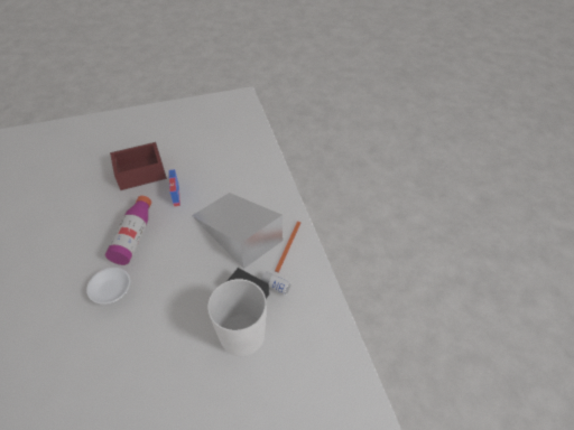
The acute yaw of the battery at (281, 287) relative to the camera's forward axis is 62 deg.
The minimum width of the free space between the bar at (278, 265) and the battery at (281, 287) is 16 millimeters.
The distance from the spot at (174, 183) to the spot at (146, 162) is 138 millimeters.
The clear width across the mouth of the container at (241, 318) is 84 millimeters.
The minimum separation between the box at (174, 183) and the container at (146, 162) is 25 millimeters.
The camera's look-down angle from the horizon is 50 deg.
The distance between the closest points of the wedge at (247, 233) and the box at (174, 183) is 37 millimeters.
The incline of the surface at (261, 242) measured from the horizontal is 90 deg.
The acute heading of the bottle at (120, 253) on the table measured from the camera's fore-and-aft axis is 8 deg.
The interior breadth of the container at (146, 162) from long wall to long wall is 63 millimeters.
